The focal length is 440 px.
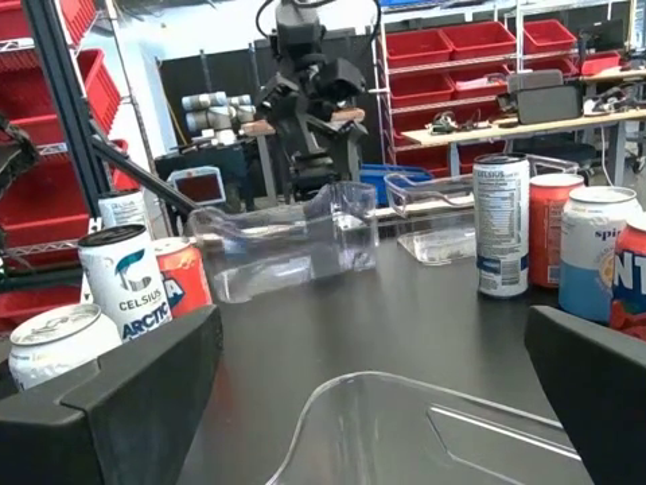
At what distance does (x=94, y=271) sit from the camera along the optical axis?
1.160 feet

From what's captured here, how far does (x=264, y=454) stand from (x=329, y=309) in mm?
226

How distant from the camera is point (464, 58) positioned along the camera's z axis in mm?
3466

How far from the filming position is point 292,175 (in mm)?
734

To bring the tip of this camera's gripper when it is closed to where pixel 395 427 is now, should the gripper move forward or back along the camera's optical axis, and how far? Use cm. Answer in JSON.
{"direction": "forward", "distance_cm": 21.8}

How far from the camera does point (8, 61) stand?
60.17 inches

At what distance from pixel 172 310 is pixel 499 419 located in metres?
0.305

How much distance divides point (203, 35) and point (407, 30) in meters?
2.058

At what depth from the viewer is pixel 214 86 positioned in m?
4.371

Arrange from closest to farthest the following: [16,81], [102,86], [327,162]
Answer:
[327,162] → [16,81] → [102,86]

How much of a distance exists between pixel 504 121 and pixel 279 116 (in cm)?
274.9

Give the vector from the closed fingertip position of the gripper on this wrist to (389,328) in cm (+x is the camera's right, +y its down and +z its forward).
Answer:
(5.8, 7.3, 35.7)

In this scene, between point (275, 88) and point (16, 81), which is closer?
point (275, 88)

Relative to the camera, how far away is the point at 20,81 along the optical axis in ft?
5.437

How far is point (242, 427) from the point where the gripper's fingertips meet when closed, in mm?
287

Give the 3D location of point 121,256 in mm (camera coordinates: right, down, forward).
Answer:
(-163, 12, 355)

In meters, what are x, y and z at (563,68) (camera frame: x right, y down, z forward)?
(2.189, -1.587, 3.885)

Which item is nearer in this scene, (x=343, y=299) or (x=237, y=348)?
(x=237, y=348)

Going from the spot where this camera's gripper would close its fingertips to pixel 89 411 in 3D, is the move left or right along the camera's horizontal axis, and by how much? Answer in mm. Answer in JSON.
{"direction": "left", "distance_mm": 45}

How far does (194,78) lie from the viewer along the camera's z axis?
4.334 m

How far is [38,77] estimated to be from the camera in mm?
1642

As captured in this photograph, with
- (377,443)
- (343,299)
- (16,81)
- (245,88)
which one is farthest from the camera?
(245,88)

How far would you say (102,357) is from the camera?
2.99 inches

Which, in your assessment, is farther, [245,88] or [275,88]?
[245,88]

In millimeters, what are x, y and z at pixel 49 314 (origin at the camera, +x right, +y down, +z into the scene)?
(-195, 51, 313)

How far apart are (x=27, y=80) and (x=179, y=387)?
79.12 inches

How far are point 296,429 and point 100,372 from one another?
301mm
